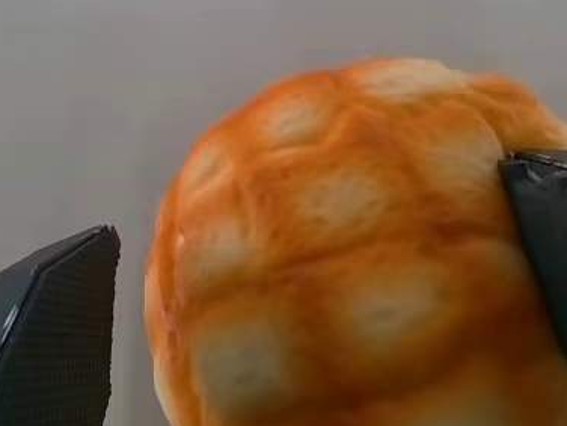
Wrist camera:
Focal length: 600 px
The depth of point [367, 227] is 8.3 centimeters.
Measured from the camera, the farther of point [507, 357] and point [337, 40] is point [337, 40].
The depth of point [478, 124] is 9.3 centimeters.
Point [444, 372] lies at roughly 8.1 centimeters from the camera.
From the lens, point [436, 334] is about 8.1 centimeters away.
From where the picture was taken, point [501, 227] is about 8.8 centimeters away.
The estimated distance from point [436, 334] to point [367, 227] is 1.7 centimeters.
